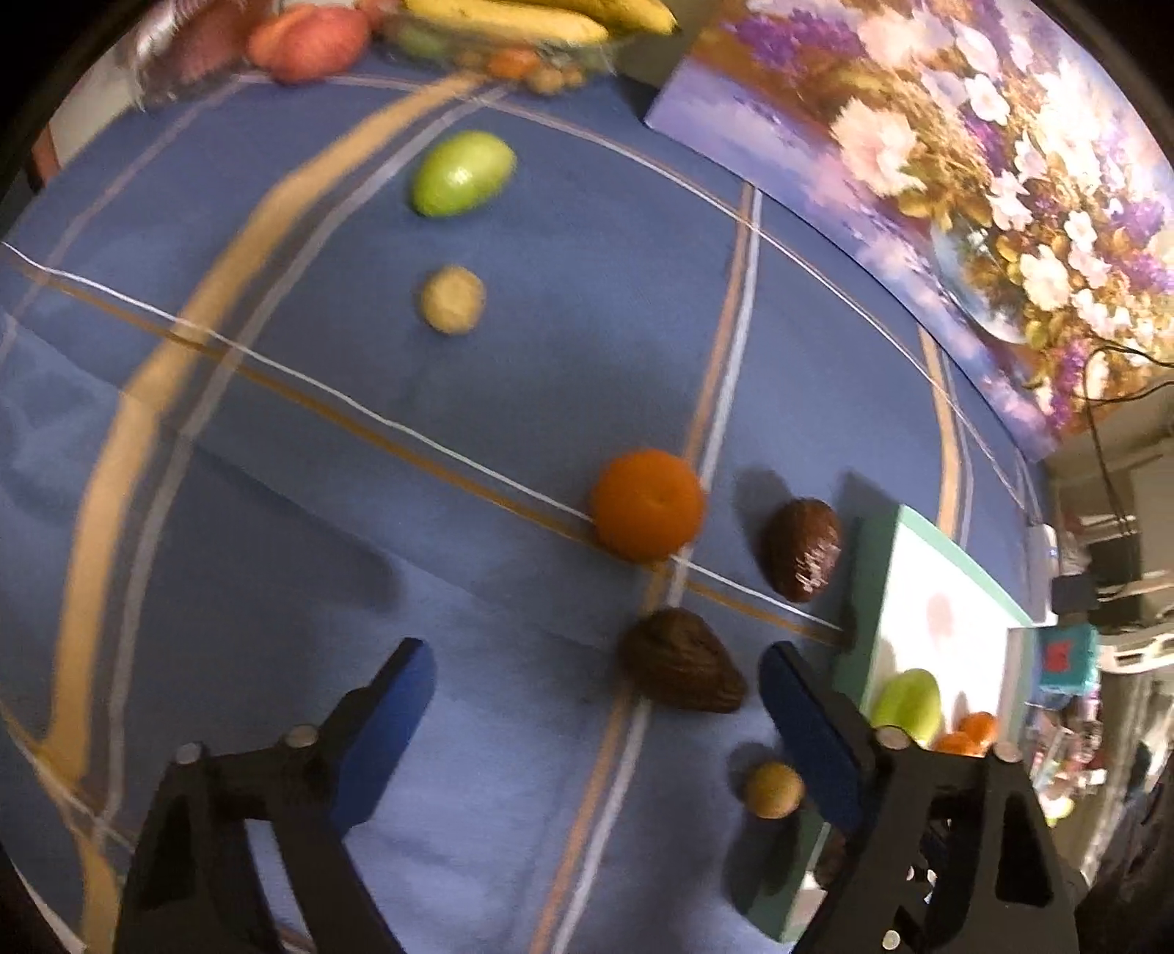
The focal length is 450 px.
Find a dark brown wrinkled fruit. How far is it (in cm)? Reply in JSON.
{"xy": [682, 660], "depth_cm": 13.6}
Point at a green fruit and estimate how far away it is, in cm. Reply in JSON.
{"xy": [461, 172], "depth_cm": 14.3}
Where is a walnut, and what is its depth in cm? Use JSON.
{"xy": [453, 299], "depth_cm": 14.2}
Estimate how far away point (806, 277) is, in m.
0.239
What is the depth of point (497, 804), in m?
0.129
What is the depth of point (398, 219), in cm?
15.5
